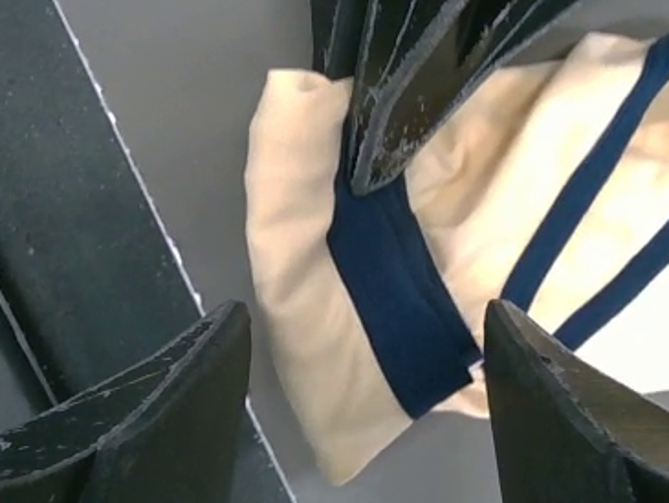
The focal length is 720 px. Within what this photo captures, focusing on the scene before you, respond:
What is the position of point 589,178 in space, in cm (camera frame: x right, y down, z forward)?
(6.4, -1.8, 17.6)

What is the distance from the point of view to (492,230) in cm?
17.6

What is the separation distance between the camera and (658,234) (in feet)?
0.58

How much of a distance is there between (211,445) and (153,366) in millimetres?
16

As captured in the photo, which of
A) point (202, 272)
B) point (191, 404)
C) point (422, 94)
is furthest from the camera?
point (202, 272)

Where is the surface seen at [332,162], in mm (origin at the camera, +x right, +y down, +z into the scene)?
(0, -20, 159)

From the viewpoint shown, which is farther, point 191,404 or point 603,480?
point 191,404

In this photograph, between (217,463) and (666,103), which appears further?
(666,103)

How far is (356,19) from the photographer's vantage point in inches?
5.52

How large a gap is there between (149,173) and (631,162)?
119mm

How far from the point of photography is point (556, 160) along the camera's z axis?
0.18m

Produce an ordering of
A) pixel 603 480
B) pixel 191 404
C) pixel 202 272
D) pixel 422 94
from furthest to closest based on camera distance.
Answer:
pixel 202 272, pixel 422 94, pixel 191 404, pixel 603 480

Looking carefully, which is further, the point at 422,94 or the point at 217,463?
the point at 422,94

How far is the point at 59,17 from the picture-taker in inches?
6.86

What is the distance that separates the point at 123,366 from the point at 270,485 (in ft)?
0.15

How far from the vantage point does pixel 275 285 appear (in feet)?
0.54

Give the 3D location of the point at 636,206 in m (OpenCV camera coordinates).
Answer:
(0.077, -0.011, 0.176)

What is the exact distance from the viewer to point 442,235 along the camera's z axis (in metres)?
0.18

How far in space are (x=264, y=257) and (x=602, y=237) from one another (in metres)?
0.08

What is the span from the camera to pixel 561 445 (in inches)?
3.45

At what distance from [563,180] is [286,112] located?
2.88 inches

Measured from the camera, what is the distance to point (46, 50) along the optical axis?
174 mm

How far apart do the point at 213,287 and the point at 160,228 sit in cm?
1.9
